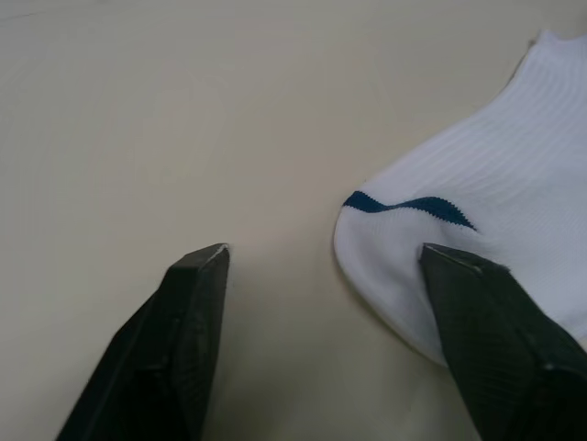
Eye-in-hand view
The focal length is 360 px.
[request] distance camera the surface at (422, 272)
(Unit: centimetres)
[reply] 9.9
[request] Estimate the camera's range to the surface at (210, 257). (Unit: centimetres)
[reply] 8.3
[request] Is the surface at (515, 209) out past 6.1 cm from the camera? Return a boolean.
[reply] True
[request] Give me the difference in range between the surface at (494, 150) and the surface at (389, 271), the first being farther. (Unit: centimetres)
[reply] 4.0
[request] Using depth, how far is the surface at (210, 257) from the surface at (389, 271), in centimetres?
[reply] 4.9
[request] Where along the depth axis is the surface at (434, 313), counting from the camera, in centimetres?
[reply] 8.9
